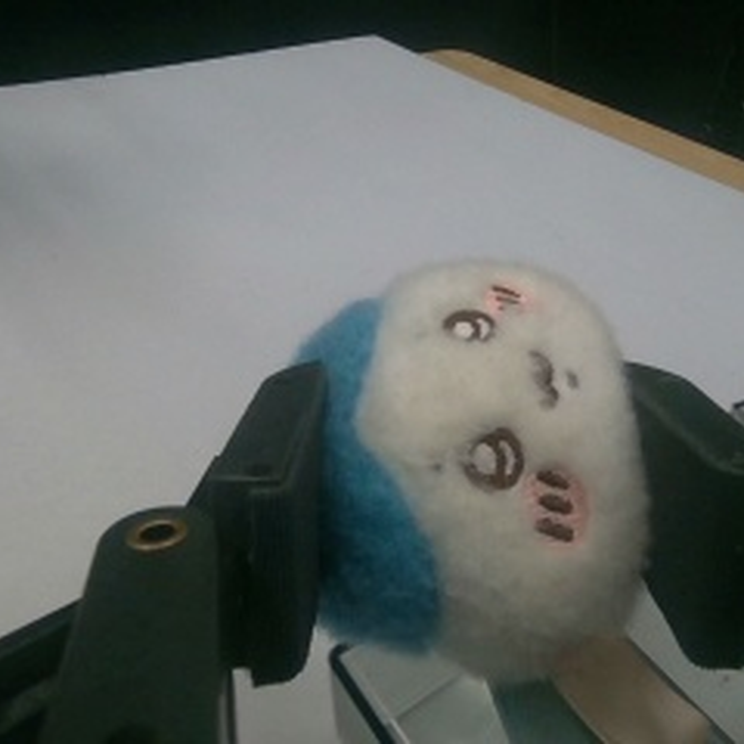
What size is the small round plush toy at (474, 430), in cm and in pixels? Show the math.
Physical size ≈ 5.3 cm
Endpoints: (462, 265), (492, 676)
Size in the image = √((492 − 462)² + (676 − 265)²) = 412 px
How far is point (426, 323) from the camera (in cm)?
8.7
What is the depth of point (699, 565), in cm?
7.5
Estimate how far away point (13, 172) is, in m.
0.368
